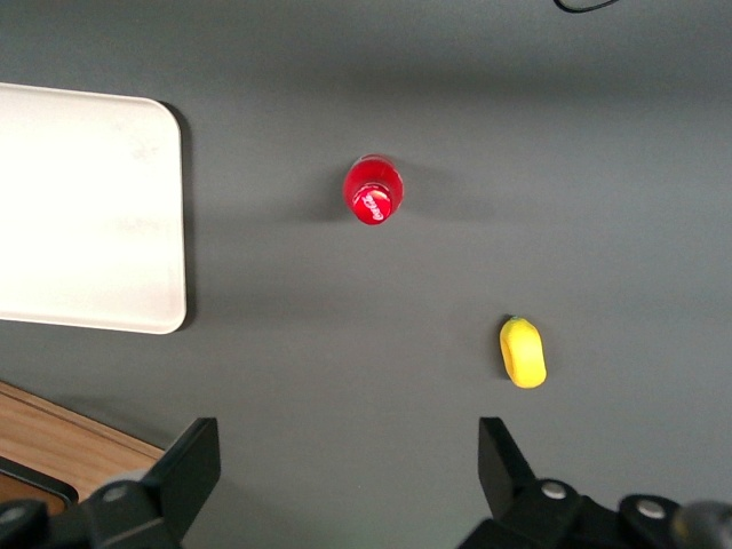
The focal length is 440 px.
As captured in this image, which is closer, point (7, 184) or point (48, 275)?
point (7, 184)

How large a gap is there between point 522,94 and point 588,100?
70mm

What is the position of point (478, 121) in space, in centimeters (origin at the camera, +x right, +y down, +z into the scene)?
(11.3, -16.2, 46.3)

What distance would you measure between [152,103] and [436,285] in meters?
0.36

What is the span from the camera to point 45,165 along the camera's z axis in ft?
1.56

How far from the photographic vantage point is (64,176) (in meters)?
0.48

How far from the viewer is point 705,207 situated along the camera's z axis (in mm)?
490

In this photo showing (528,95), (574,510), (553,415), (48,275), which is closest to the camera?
(574,510)

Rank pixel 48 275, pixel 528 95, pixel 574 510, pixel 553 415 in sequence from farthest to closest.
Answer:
pixel 553 415 → pixel 48 275 → pixel 528 95 → pixel 574 510

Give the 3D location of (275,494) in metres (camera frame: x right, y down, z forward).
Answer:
(-0.135, 0.308, 0.614)

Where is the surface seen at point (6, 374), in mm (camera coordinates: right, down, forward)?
(-465, 127, 556)

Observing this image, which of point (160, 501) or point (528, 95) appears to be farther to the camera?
point (528, 95)

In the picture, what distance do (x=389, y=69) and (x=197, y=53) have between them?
195 mm

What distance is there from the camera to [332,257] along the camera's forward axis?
508mm

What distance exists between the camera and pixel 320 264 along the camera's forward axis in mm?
511

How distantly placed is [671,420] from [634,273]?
22.2cm

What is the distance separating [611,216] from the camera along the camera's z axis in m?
0.49

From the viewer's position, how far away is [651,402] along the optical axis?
56.8cm

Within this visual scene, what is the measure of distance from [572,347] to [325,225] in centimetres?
33.7

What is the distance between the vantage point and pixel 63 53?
0.44 meters

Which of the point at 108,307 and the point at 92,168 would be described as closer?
the point at 92,168

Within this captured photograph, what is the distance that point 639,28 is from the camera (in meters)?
0.44

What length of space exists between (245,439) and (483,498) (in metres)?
0.34
